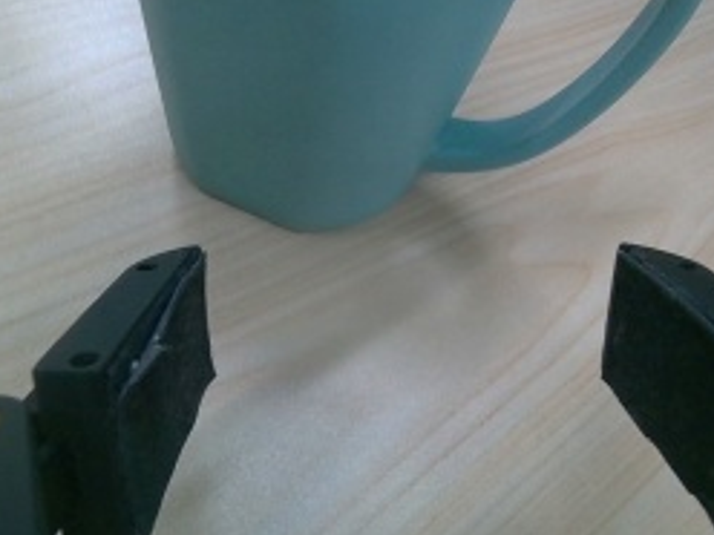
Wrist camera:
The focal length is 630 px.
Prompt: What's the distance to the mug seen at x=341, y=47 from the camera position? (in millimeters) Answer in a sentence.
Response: Relative to the camera, the mug seen at x=341, y=47 sits at a depth of 110 mm.

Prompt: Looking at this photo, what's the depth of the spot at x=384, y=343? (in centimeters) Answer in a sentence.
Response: From the viewpoint of this photo, the spot at x=384, y=343 is 15.1 cm away.

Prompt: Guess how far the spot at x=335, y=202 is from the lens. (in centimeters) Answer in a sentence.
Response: The estimated depth of the spot at x=335, y=202 from the camera is 15.3 cm.

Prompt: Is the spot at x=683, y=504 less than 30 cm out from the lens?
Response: yep

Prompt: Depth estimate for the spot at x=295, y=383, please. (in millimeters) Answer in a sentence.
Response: The range from the camera to the spot at x=295, y=383 is 141 mm.

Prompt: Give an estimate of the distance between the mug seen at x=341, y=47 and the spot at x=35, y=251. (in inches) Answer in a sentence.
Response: The mug seen at x=341, y=47 and the spot at x=35, y=251 sit about 3.5 in from each other.

